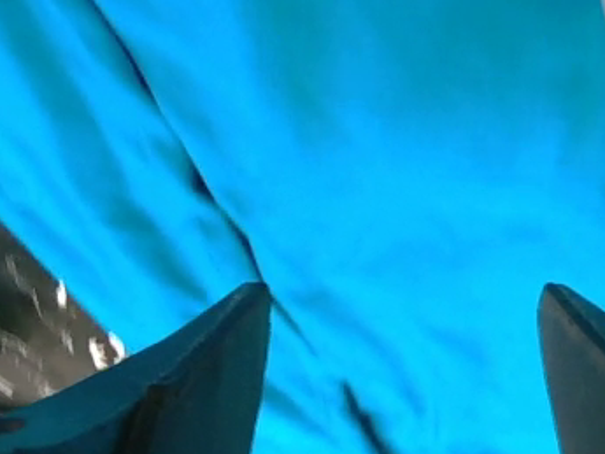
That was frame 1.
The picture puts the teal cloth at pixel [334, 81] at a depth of 16 centimeters.
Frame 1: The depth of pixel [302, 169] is 18 centimeters.
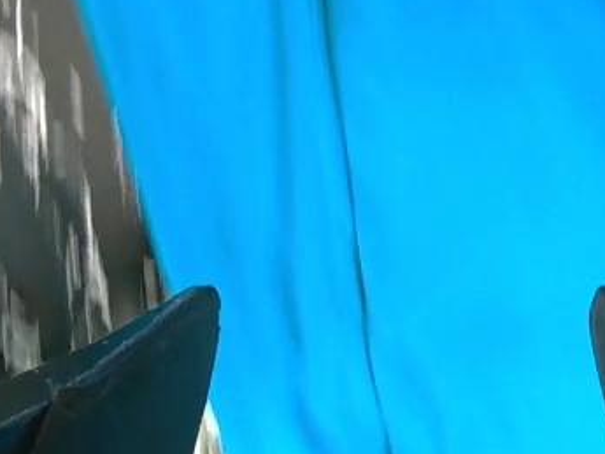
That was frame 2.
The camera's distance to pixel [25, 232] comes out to 37 centimeters.
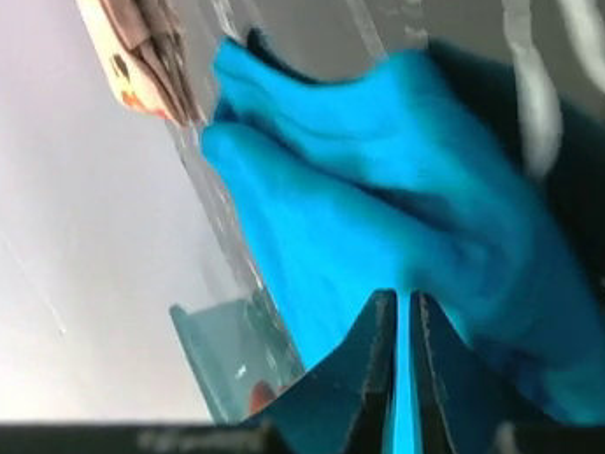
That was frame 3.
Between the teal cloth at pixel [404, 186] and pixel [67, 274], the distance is 79 centimeters.
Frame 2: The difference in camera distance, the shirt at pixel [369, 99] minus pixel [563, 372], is -4 centimeters.
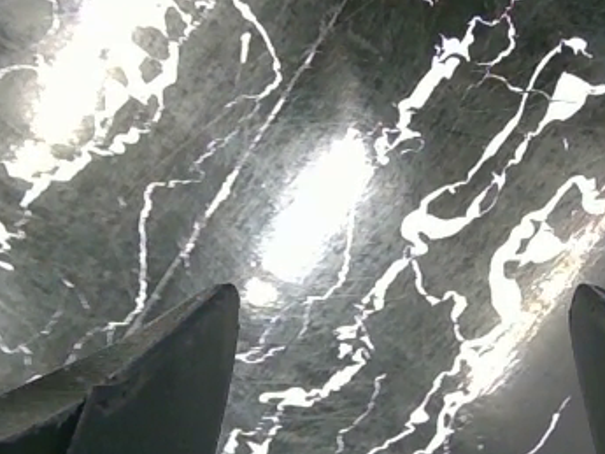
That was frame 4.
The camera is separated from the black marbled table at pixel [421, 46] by 25 centimeters.
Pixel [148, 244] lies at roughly 30 centimeters from the camera.
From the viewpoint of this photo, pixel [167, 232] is 30 centimeters away.
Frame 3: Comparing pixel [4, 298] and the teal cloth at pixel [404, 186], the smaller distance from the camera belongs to the teal cloth at pixel [404, 186].
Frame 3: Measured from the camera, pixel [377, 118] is 15 centimeters away.
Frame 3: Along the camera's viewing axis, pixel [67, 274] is 88 centimeters out.
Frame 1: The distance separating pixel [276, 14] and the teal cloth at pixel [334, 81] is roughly 2 centimeters.
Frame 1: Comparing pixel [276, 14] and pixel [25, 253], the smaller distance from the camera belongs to pixel [276, 14].
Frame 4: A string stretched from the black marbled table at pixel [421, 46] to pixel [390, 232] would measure 8 centimeters.
